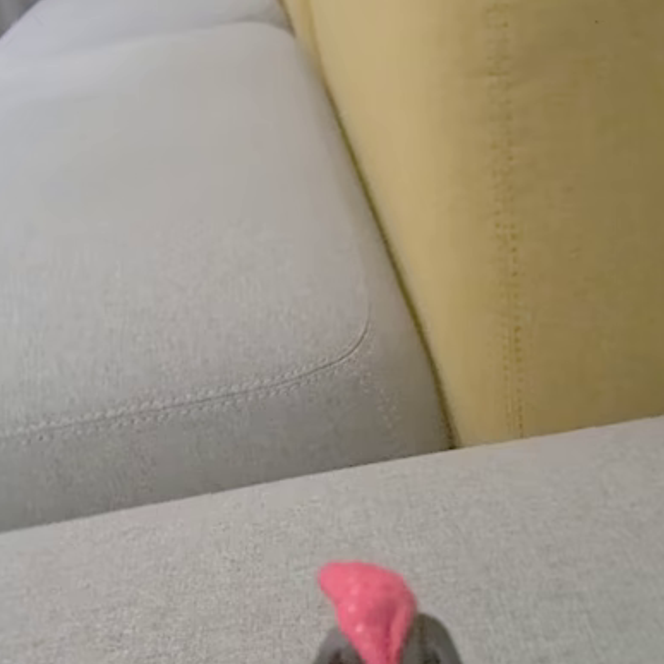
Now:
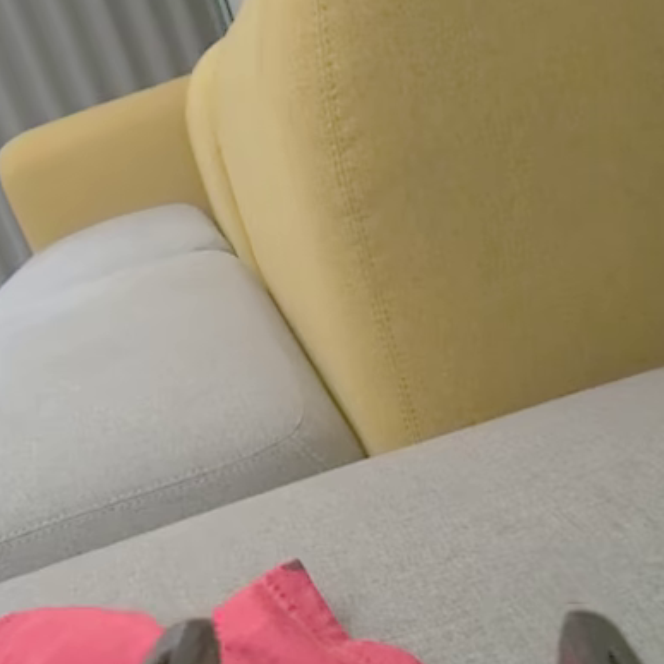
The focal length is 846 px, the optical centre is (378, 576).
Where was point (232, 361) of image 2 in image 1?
[281, 218]
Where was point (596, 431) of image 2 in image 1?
out of view
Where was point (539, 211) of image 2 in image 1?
out of view
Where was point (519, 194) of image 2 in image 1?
out of view
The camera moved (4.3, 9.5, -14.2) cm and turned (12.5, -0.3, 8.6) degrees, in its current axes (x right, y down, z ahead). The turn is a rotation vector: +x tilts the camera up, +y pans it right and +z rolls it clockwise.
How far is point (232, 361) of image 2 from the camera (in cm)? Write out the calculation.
In image 1: (281, 218)
Lens distortion: small
Corrected for the turn = (281, 218) rotated by (-12.5, 0.3, -8.6) degrees = (255, 436)
Shift in y = 436 − 361 = 75 px
Pixels from centre = 436 − 576 = -140 px
Depth = (focal length × move down − pixels from centre × move ahead) / shift = (846 × 9.5 − (-140) × (-14.2)) / 75 = (8037 − 1988) / 75 = 6049 / 75 = 80.7 cm
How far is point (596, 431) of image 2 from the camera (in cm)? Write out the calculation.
In image 1: out of view, so can't triangulate
Depth by eye ≈ 41.7 cm
